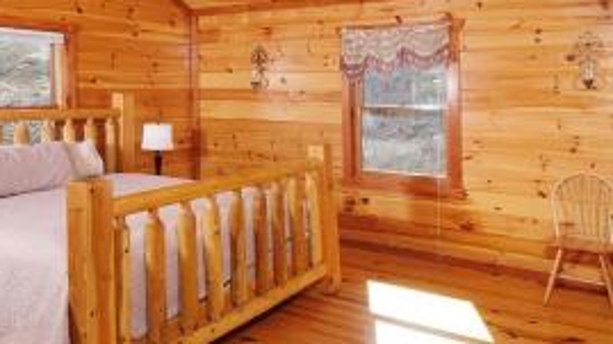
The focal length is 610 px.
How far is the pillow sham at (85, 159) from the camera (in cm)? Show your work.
Edge pixels: (66, 142), (103, 174)
Actual size ~ 33.8 cm
Size in pixels = sqrt((103 - 66)**2 + (174 - 142)**2) = 49 px
Distance from the camera = focal length * actual size / size in pixels = 610 * 33.8 / 49 = 420.8 cm
